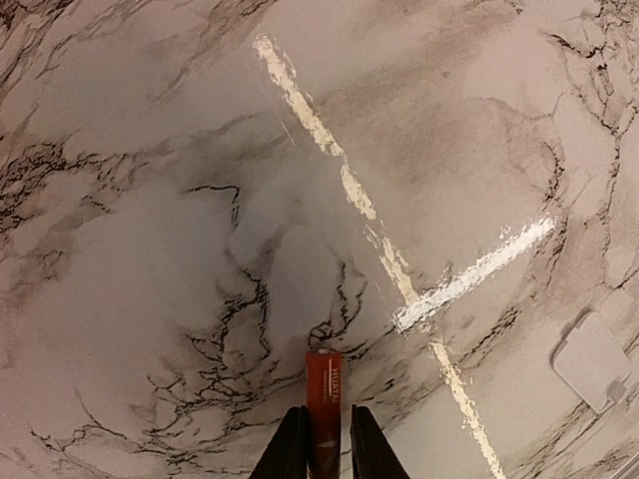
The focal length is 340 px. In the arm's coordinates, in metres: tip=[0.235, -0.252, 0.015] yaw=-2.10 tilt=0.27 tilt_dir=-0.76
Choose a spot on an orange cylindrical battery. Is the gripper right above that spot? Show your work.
Orange cylindrical battery: pixel (322, 363)
Where the gripper would land: (329, 421)
Gap right in the image ≈ 0.000 m
Gap up in the image ≈ 0.021 m
Image right, in the arm's axes = (cos(yaw), sin(yaw)) = (cos(-2.10), sin(-2.10)) = (-0.505, -0.863)
Image up, in the arm's axes = (-sin(yaw), cos(yaw)) = (0.863, -0.505)
Move = gap right * image right + gap up * image up = 0.000 * (-0.505, -0.863) + 0.021 * (0.863, -0.505) = (0.018, -0.011) m
New position = tip + move = (0.235, -0.252) + (0.018, -0.011) = (0.253, -0.263) m
Distance to move = sqrt(0.018^2 + (-0.011)^2) = 0.021 m
Lined up (within 0.02 m)? 0.021 >= 0.02, so no
